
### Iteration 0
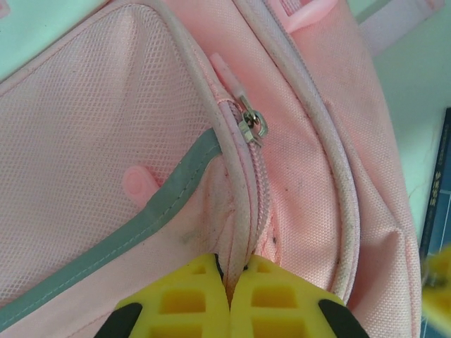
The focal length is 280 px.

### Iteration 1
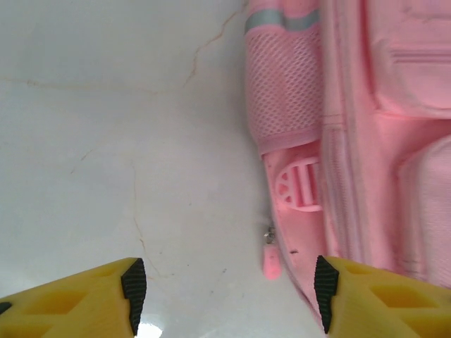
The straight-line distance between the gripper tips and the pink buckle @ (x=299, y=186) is 3.7 inches.

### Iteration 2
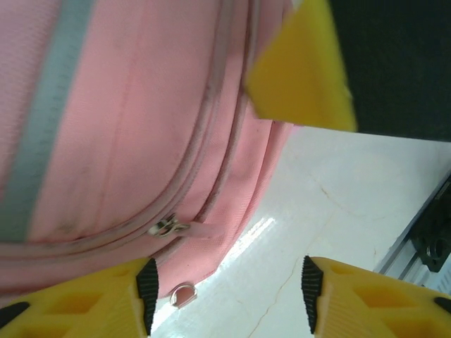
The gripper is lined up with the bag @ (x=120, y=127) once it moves 1.7 inches to the left and 1.5 inches up.
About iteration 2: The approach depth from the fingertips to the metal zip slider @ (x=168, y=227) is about 1.3 inches.
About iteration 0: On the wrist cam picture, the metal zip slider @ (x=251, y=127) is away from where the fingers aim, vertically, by 1.8 inches up.
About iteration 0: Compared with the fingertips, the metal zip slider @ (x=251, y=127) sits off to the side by 0.3 inches to the right.
